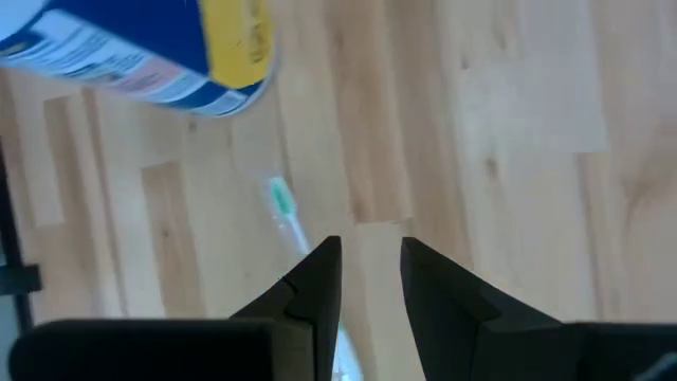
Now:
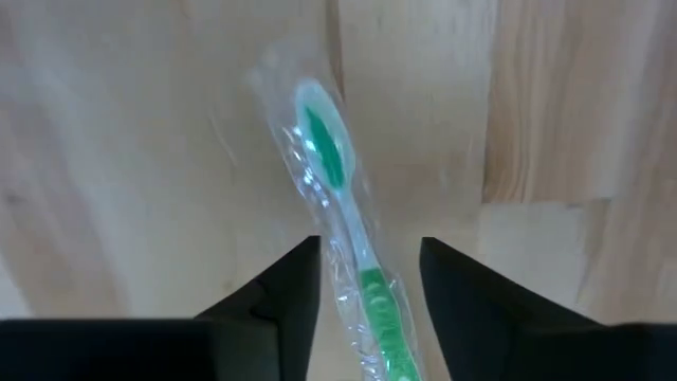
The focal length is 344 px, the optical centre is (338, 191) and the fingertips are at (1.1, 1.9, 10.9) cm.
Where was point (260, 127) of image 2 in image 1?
[256, 194]
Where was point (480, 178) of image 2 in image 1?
[351, 209]
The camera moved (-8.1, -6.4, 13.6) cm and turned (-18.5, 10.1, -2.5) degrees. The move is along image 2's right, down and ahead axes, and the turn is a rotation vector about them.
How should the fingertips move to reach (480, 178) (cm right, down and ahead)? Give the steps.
Same point in image 1: (351, 209)
Lens distortion: small
Without the rotation = (351, 209) rotated by (18.5, -10.1, 2.5) degrees = (291, 94)
Parallax in x = 291 - 480 = -189 px
Pixels from centre = 291 - 338 = -47 px
Depth = (focal length * move right - pixels from centre * move ahead) / parallax = (344 * (-8.1) - (-47) * 13.6) / (-189) = (-2786.4 - (-639.2)) / (-189) = -2147.2 / (-189) = 11.4 cm
Right of the camera = (x - centre x) * depth / focal length = (480 - 338) * 11.4 / 344 = 4.7 cm
Down from the camera = (y - centre y) * depth / focal length = (178 - 191) * 11.4 / 344 = -0.4 cm
From the fingertips = (right, down, depth) - fingertips = (4.7, -0.4, 11.4) - (1.1, 1.9, 10.9) = (3.6, -2.3, 0.5) cm
If I closed now, would that point be between the fingertips? no
